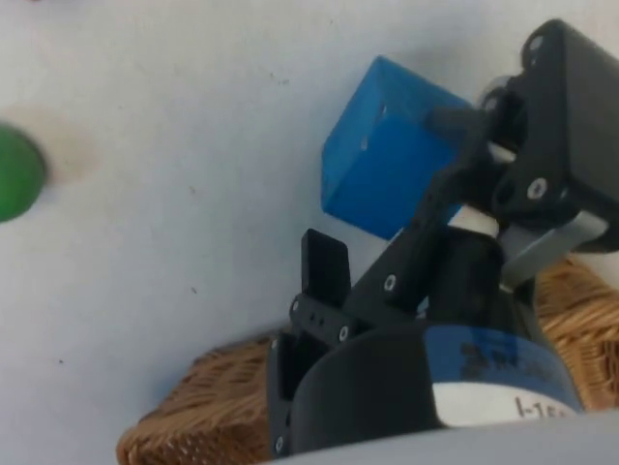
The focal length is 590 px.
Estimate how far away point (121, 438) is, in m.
0.32
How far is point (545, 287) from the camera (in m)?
0.29
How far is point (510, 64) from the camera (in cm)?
24.4
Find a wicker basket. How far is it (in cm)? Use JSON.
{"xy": [211, 420], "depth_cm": 30.0}
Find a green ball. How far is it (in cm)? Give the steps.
Pixel: (22, 165)
Edge pixels: (23, 134), (23, 213)
Size in the image = 213 - 134 = 79 px
Actual size ≈ 3.7 cm
Depth = focal length × actual size / size in the image = 590 × 3.7 / 79 = 27.6 cm
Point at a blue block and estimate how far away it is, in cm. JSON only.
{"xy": [381, 157], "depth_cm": 19.7}
